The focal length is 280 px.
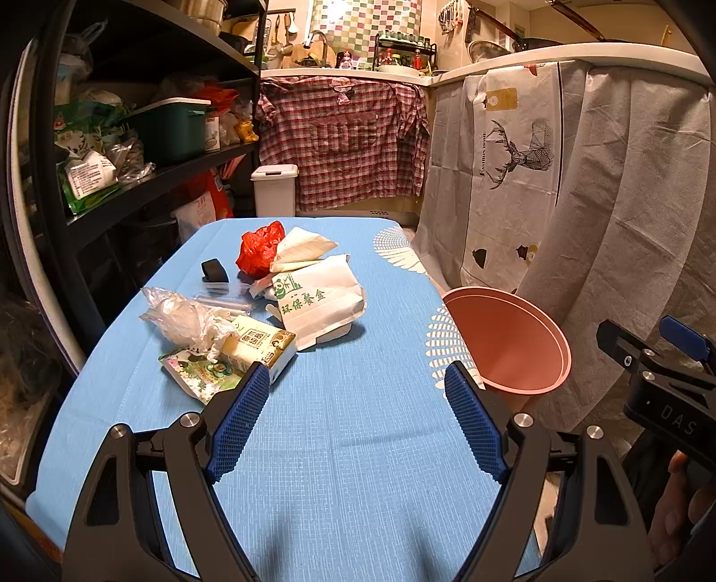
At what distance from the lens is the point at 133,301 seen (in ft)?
1.030

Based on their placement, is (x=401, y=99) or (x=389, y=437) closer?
(x=389, y=437)

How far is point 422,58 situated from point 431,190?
103.8 cm

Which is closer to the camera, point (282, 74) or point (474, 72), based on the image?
point (474, 72)

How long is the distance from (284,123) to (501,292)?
45.57 inches

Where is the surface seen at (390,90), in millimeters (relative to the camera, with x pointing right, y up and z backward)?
(149, 942, -1038)

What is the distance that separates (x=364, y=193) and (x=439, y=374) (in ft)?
3.899

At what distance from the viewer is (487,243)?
69.3 cm

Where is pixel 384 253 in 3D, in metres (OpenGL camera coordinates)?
(0.047, 0.069, -0.491)

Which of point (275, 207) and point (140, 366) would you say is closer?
point (140, 366)

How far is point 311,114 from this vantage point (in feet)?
3.493

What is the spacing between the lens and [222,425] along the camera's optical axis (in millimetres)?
69

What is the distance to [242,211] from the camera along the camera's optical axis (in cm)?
119.6

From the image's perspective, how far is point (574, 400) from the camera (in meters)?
0.363

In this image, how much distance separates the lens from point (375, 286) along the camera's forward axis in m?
0.400

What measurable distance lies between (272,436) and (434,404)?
0.148 metres

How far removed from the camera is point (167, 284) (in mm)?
360

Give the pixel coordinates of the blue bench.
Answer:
[349, 448]

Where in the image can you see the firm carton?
(260, 345)
